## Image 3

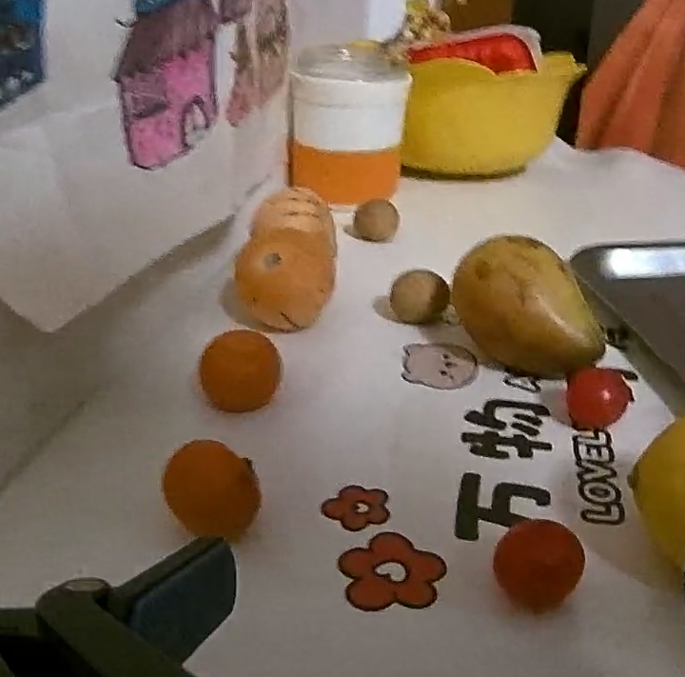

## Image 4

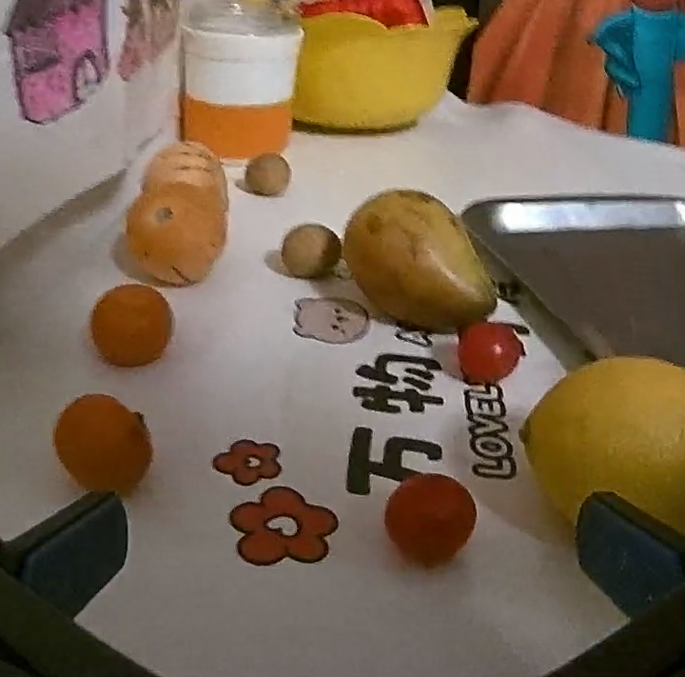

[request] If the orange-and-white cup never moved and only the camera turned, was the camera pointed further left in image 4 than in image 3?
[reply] No
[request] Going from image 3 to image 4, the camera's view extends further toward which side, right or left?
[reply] Right
